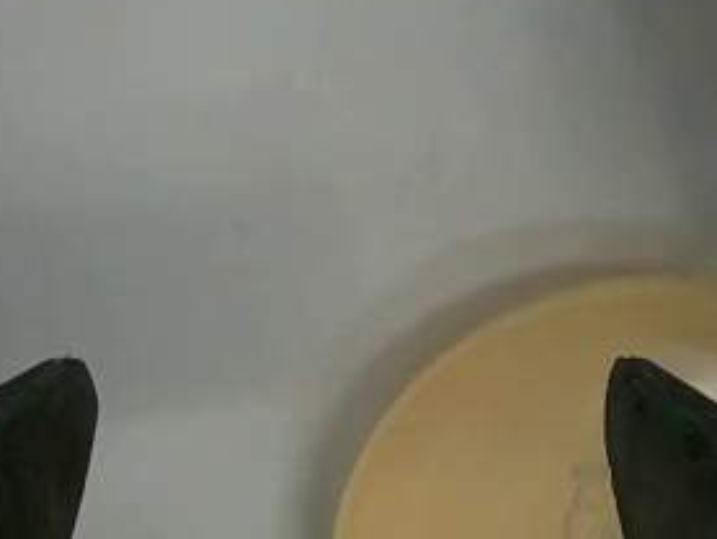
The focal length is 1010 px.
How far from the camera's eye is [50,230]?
0.324 m

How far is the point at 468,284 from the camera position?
328mm

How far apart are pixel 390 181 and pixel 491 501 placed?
0.380 feet

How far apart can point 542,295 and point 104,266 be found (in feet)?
0.467

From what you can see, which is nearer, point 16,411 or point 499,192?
point 16,411

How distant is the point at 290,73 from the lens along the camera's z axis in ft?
1.015

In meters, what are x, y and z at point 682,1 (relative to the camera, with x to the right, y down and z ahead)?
(0.098, -0.081, 0.303)

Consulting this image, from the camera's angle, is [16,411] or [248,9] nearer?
[16,411]

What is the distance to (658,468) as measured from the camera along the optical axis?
0.120m

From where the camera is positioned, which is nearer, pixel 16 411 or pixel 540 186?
pixel 16 411

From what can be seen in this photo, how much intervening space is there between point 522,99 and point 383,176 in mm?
49

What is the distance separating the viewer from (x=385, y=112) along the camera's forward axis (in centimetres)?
31.3

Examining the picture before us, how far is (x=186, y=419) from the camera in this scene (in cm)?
34.2

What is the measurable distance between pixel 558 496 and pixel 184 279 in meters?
0.146

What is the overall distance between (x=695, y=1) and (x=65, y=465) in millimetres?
243

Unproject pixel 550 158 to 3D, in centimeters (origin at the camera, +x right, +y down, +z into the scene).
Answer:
(6.1, -3.5, 31.6)

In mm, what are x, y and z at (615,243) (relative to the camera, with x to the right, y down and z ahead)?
(83, -8, 324)

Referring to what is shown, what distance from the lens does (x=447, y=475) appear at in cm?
33.9

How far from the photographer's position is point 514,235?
0.323m

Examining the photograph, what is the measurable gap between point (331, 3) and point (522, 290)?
0.109 m

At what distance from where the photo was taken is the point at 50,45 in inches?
12.11
